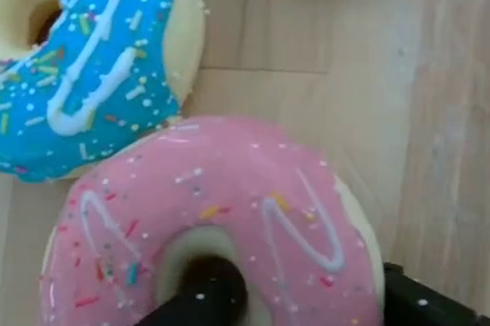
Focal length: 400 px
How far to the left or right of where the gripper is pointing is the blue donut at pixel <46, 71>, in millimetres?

Something like 59 millimetres to the left.

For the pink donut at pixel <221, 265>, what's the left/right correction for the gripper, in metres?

0.019 metres to the left, more or less.

